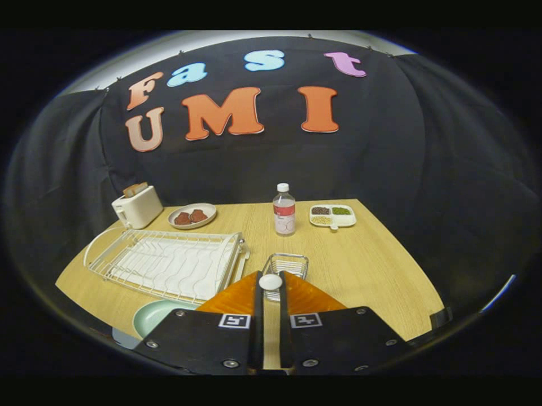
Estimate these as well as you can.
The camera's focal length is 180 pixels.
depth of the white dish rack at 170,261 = 0.42 metres
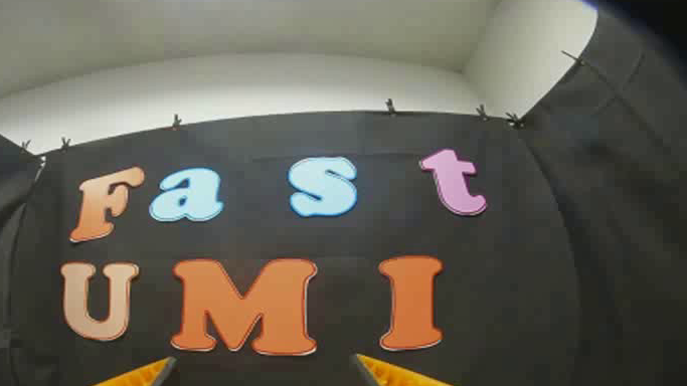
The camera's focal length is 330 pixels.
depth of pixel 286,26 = 1.51 metres
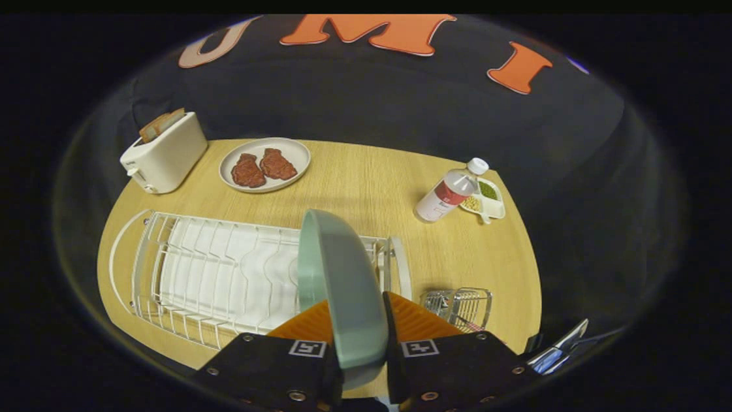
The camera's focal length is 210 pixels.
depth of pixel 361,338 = 0.07 metres
